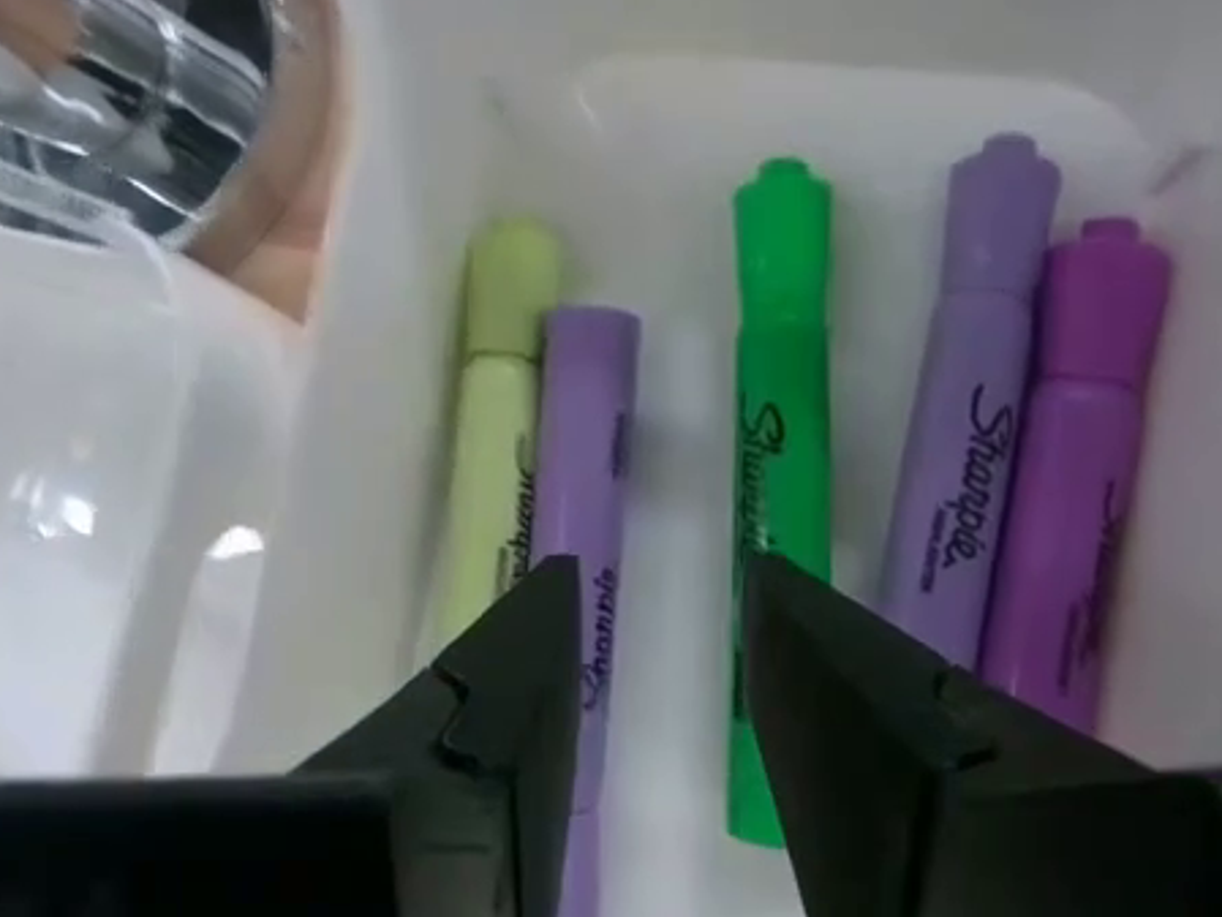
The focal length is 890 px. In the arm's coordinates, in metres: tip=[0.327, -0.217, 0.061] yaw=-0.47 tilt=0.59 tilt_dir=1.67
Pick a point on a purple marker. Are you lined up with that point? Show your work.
Purple marker: pixel (1109, 270)
Spot straight below the gripper: (752, 573)
Gap right in the image ≈ 0.061 m
Gap up in the image ≈ 0.050 m
Image right, in the arm's axes = (cos(yaw), sin(yaw)) = (cos(-0.47), sin(-0.47)) = (0.892, -0.453)
Image up, in the arm's axes = (-sin(yaw), cos(yaw)) = (0.453, 0.892)
Move = gap right × image right + gap up × image up = 0.061 × (0.892, -0.453) + 0.050 × (0.453, 0.892) = (0.077, 0.017) m
Goal = tip + move = (0.327, -0.217) + (0.077, 0.017) = (0.404, -0.200) m
Length of the move = √(0.077² + 0.017²) = 0.079 m
Lined up (within 0.02 m)? 0.079 ≥ 0.02, so no
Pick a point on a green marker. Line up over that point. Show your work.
Green marker: pixel (782, 199)
Spot straight below the gripper: (752, 573)
Gap right in the image ≈ 0.009 m
Gap up in the image ≈ 0.068 m
Image right, in the arm's axes = (cos(yaw), sin(yaw)) = (cos(-0.47), sin(-0.47)) = (0.892, -0.453)
Image up, in the arm's axes = (-sin(yaw), cos(yaw)) = (0.453, 0.892)
Move = gap right × image right + gap up × image up = 0.009 × (0.892, -0.453) + 0.068 × (0.453, 0.892) = (0.039, 0.057) m
Goal = tip + move = (0.327, -0.217) + (0.039, 0.057) = (0.366, -0.160) m
Length of the move = √(0.039² + 0.057²) = 0.069 m
Lined up before moving (within 0.02 m)? 0.069 ≥ 0.02, so no
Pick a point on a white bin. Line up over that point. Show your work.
White bin: pixel (583, 77)
Spot straight below the gripper: (752, 573)
Gap right in the image ≈ -0.032 m
Gap up in the image ≈ 0.103 m
Image right, in the arm's axes = (cos(yaw), sin(yaw)) = (cos(-0.47), sin(-0.47)) = (0.892, -0.453)
Image up, in the arm's axes = (-sin(yaw), cos(yaw)) = (0.453, 0.892)
Move = gap right × image right + gap up × image up = -0.032 × (0.892, -0.453) + 0.103 × (0.453, 0.892) = (0.018, 0.106) m
Goal = tip + move = (0.327, -0.217) + (0.018, 0.106) = (0.345, -0.111) m
Length of the move = √(0.018² + 0.106²) = 0.108 m
Lined up before moving (within 0.02 m)? 0.108 ≥ 0.02, so no
